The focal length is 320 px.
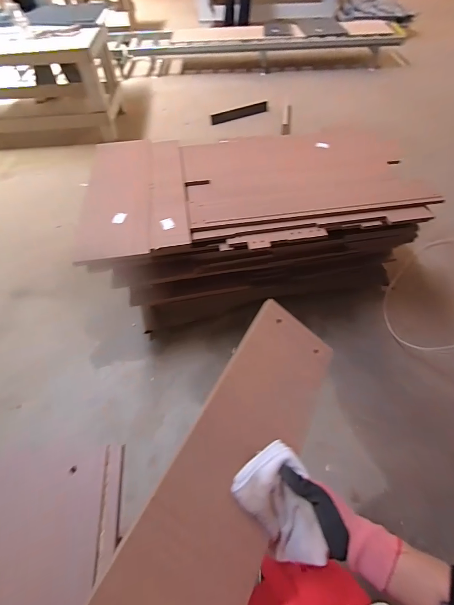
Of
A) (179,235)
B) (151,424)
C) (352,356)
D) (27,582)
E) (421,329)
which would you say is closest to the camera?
(27,582)

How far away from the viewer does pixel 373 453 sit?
1431 mm

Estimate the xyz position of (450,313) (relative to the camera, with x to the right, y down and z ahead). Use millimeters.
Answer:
(1205, 58, 1713)

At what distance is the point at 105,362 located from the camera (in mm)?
1548

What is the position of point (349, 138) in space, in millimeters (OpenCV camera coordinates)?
(709, -951, 1840)

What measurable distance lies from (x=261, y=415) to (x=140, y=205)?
109.5 centimetres

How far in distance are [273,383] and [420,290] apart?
5.371 ft

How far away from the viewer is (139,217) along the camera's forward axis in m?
1.297

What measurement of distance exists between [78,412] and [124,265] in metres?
0.693

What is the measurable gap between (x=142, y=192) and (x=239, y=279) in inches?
24.01

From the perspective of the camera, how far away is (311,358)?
0.623 metres

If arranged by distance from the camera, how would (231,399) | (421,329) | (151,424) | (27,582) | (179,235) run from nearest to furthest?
1. (231,399)
2. (27,582)
3. (179,235)
4. (151,424)
5. (421,329)

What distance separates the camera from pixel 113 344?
1588 mm

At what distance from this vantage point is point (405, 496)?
4.344 ft

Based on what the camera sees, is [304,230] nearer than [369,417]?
Yes

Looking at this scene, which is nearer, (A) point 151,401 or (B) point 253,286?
(A) point 151,401

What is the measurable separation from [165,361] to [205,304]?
34.2 cm

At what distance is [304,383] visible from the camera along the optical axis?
59.6 centimetres

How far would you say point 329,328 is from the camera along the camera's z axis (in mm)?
1788

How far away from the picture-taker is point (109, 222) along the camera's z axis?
127.2 centimetres

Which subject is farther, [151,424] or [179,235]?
[151,424]

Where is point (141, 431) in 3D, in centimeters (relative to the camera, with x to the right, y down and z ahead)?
(-36.3, 54.4, 134.7)

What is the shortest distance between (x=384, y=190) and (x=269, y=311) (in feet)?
3.811
